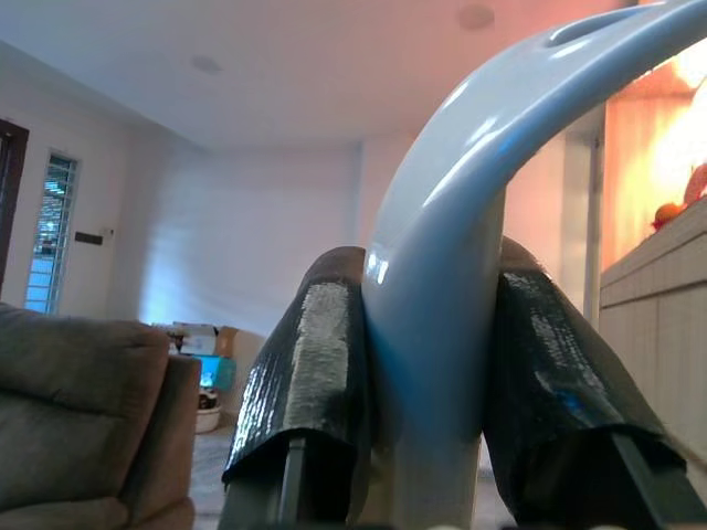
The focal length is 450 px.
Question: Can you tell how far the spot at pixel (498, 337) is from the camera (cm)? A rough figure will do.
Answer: about 7 cm

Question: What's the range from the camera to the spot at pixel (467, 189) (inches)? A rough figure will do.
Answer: about 2 in

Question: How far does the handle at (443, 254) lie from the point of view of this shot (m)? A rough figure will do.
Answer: about 0.06 m

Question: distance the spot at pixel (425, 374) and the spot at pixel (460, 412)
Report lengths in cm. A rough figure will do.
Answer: about 1 cm

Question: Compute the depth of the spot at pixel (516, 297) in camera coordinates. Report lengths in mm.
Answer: about 69 mm

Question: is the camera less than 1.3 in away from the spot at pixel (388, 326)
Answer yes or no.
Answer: no

